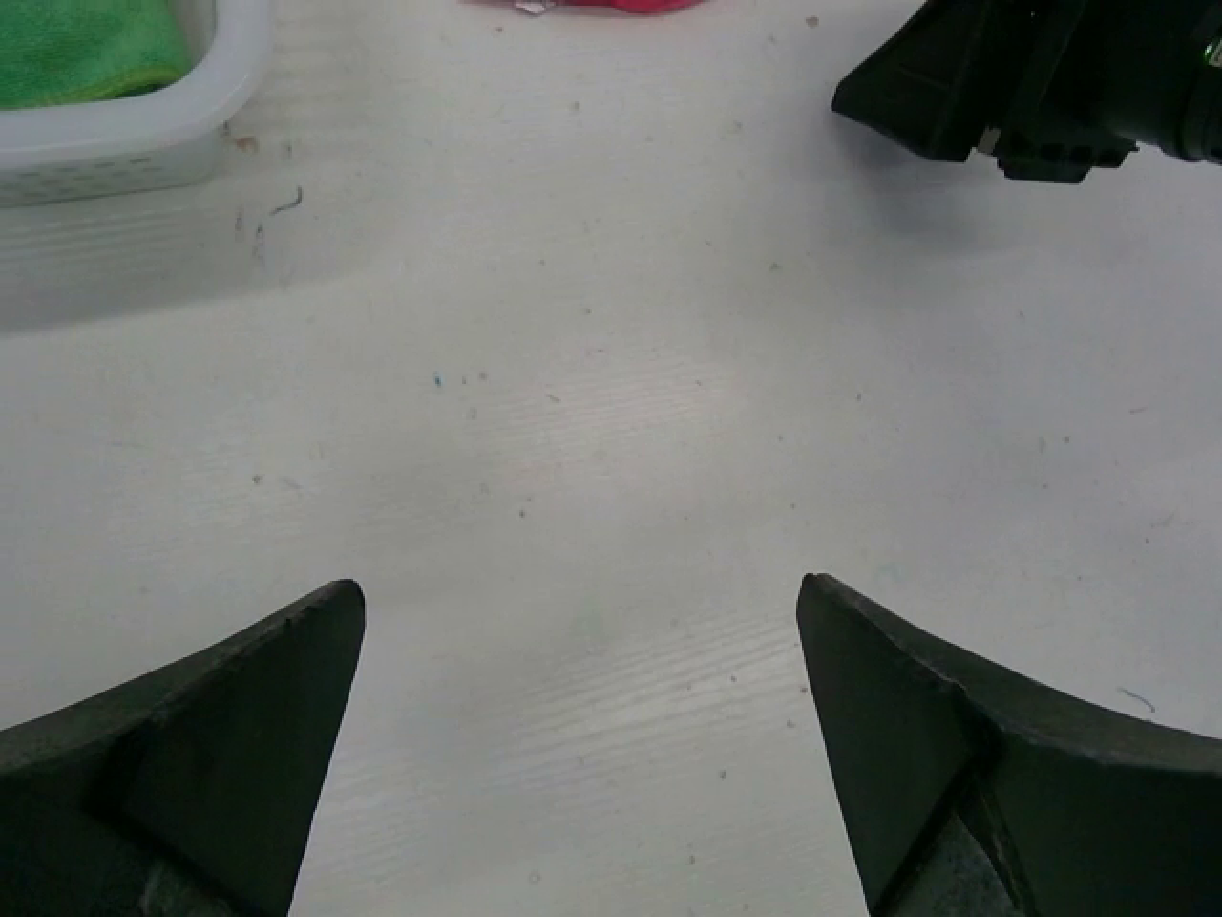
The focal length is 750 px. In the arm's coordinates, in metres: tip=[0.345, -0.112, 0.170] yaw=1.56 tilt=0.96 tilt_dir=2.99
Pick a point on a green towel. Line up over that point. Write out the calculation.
Green towel: at (65, 48)
Going straight down, the gripper lands at: (521, 564)
Offset right in the image: about -0.146 m
Offset up in the image: about 0.157 m
Image right, in the arm's axes = (cos(yaw), sin(yaw)) = (cos(1.56), sin(1.56)) = (0.011, 1.000)
Image up, in the arm's axes = (-sin(yaw), cos(yaw)) = (-1.000, 0.011)
Move = offset right * image right + offset up * image up = -0.146 * (0.011, 1.000) + 0.157 * (-1.000, 0.011) = (-0.159, -0.144) m
New position = tip + move = (0.345, -0.112) + (-0.159, -0.144) = (0.186, -0.256) m
Length of the move = sqrt((-0.159)^2 + (-0.144)^2) = 0.215 m
Lined up to begin with (within 0.02 m)? 0.215 >= 0.02, so no
